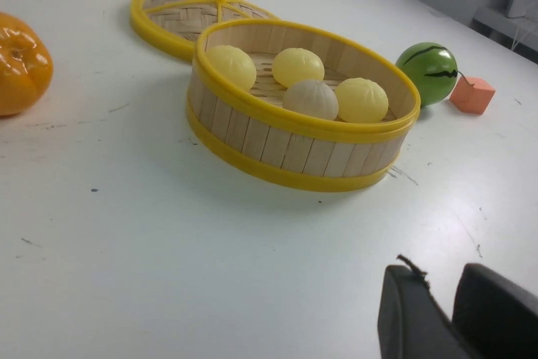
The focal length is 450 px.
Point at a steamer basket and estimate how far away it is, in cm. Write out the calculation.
Location: (311, 153)
Endpoints: (191, 76), (404, 137)
Apparent size = sqrt((404 - 191)**2 + (137 - 76)**2) = 222 px
Physical size ~ 19.6 cm
Depth = focal length * physical size / apparent size = 450 * 19.6 / 222 = 39.7 cm
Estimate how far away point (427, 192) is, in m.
0.432
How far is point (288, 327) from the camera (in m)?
0.278
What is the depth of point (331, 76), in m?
0.520
